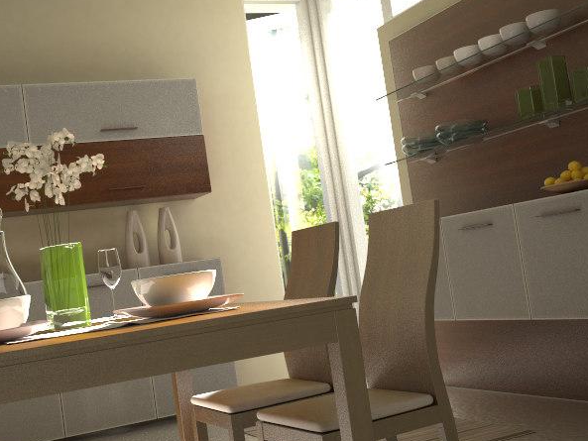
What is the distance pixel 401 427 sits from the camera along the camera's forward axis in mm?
2407

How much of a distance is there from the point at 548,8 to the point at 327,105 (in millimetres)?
2592

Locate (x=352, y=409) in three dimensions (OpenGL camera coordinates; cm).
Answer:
(14, -45, -209)

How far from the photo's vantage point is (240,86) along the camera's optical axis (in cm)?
645

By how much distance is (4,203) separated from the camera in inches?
209

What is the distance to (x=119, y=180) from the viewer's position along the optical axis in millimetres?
5637

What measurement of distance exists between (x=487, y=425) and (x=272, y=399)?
1.72 metres

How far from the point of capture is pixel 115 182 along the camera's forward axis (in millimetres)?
5625

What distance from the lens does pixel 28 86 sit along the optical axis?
5.45m

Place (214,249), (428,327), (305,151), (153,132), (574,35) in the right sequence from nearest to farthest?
(428,327)
(574,35)
(153,132)
(214,249)
(305,151)

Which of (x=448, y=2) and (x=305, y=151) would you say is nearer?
(x=448, y=2)

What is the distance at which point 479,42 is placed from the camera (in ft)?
15.1

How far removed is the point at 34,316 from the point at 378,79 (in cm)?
283

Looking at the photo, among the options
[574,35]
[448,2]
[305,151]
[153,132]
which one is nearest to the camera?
[574,35]

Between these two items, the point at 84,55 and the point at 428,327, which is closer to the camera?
the point at 428,327

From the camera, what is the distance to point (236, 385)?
5.82 metres

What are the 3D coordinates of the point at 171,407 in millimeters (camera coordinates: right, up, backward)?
(-788, -1199, -5621)

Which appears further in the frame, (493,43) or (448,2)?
(448,2)

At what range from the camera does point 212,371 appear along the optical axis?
227 inches

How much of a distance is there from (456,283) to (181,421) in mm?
2023

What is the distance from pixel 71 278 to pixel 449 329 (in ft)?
11.0

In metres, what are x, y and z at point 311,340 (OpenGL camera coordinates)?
(0.04, -0.28, -2.07)

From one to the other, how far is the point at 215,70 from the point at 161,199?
111cm
